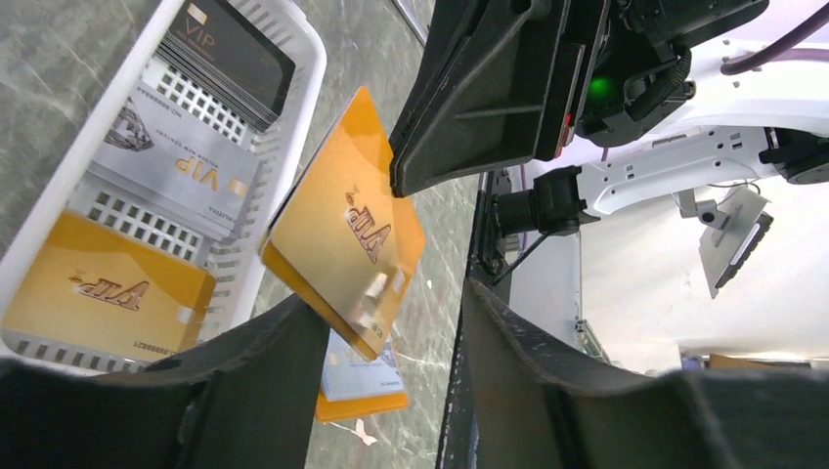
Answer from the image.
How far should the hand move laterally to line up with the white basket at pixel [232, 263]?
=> It comes to 4.1 inches left.
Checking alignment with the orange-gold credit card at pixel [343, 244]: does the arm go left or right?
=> My answer: left.
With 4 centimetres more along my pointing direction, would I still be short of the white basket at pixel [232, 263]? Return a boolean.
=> True
